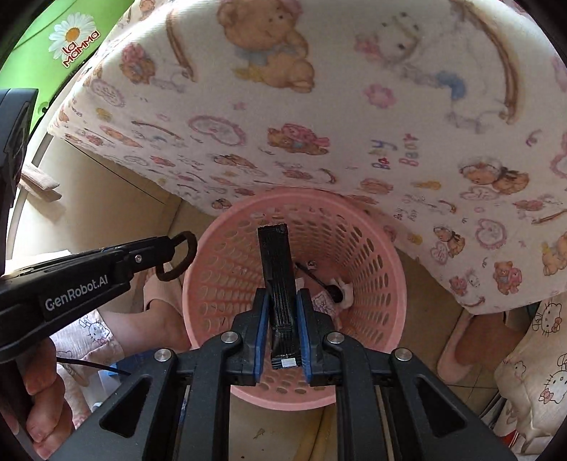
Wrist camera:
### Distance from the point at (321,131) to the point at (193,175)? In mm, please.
190 mm

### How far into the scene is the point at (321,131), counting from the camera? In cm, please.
8.7 cm

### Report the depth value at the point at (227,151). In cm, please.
13.9 cm

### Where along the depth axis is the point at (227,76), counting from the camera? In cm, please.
6.2 cm

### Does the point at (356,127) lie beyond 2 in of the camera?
yes

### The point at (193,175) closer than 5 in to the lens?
no

